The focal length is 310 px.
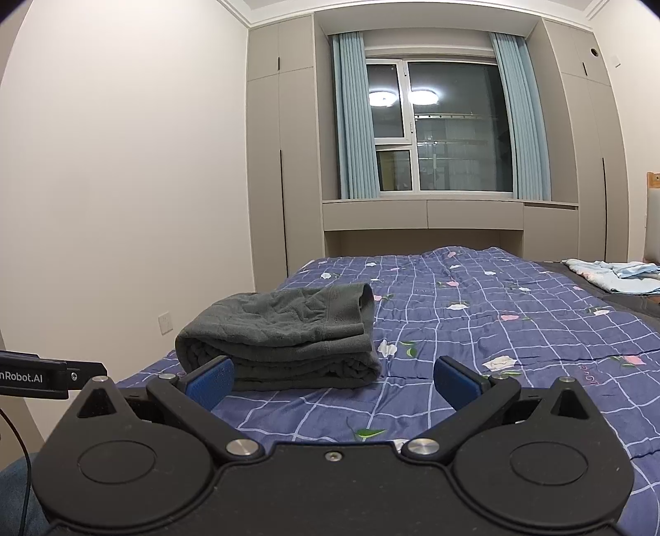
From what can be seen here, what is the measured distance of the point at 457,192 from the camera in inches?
99.49

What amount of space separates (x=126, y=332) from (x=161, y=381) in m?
1.341

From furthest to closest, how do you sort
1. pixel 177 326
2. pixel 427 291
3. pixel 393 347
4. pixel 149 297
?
1. pixel 177 326
2. pixel 149 297
3. pixel 427 291
4. pixel 393 347

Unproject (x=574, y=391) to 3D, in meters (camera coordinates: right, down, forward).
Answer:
(0.073, 0.032, 0.069)

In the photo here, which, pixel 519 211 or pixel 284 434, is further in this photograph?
pixel 519 211

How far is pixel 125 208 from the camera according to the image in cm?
108.8

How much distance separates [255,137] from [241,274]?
102.0 centimetres

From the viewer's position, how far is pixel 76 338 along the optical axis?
0.839 m

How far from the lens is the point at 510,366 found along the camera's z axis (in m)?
0.395

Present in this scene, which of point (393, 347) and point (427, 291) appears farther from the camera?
point (427, 291)

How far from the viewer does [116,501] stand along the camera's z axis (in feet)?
0.108

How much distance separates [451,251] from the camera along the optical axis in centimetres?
137.2

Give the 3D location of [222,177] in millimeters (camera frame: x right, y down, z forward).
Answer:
(-735, -698, 1825)

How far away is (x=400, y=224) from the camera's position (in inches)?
77.79

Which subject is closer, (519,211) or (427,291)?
(427,291)

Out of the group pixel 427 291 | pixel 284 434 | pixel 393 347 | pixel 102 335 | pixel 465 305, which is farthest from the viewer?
pixel 102 335

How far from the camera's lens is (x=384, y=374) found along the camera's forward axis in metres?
0.424

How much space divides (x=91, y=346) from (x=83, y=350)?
0.042 metres

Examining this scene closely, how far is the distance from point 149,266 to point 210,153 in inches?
32.84

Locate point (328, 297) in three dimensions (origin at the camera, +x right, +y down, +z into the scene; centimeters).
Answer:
(-1.2, 1.9, 47.4)

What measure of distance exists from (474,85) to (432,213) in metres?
1.603

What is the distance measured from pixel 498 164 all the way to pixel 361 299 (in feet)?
8.861

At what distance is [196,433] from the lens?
60 mm
